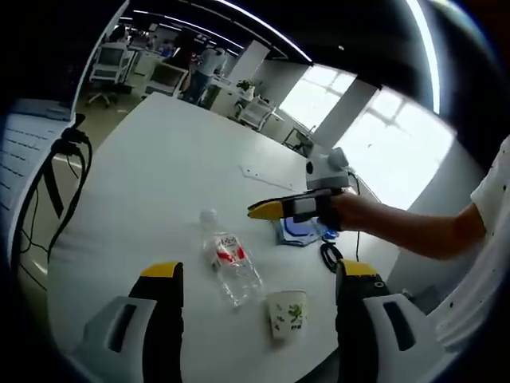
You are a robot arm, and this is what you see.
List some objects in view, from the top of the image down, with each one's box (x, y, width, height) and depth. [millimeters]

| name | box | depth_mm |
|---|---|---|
| office chair | [144, 62, 45, 35] | 1422 |
| green potted plant | [237, 79, 18, 20] | 3077 |
| office chair | [235, 97, 41, 35] | 2938 |
| clear plastic bottle | [200, 209, 62, 97] | 224 |
| blue plastic packet | [274, 217, 50, 30] | 445 |
| paper cup | [266, 290, 42, 50] | 205 |

